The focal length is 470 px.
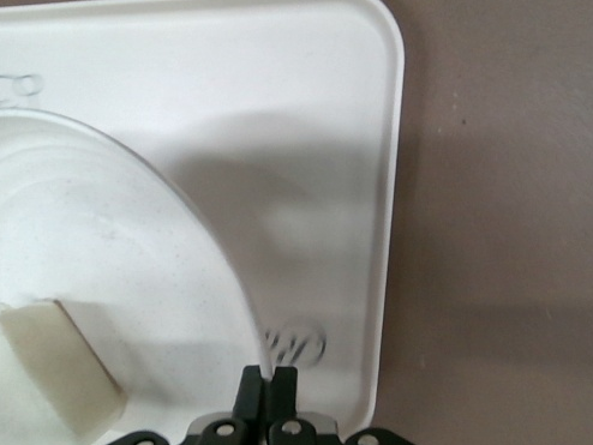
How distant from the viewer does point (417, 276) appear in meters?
0.214

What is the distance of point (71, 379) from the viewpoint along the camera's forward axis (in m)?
0.190

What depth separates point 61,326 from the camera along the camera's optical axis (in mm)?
198

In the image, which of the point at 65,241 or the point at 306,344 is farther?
the point at 306,344

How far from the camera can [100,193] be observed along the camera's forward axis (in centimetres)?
17.7

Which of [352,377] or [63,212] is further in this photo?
[352,377]

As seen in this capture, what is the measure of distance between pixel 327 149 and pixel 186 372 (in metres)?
0.116

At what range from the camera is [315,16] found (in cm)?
20.9

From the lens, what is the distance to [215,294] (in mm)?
174

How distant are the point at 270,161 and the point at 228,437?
14.2 centimetres

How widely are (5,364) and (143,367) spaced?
2.05 inches

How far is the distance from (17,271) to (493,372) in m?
0.215

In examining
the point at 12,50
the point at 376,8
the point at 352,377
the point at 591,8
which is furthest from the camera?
the point at 12,50

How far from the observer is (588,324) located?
189mm

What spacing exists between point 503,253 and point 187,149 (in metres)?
0.161

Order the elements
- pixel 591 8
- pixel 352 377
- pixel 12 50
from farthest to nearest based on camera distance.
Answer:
pixel 12 50 → pixel 352 377 → pixel 591 8

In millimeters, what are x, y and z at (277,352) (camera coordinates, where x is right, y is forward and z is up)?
(-10, 245, -68)

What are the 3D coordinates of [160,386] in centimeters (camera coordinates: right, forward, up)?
(-5.8, 19.6, -6.9)

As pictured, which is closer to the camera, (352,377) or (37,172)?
(37,172)

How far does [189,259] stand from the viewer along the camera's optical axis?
17.4 centimetres

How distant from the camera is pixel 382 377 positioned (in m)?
0.227

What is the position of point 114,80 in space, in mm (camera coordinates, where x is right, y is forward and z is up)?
(-100, 254, 78)

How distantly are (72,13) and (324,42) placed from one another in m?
0.148
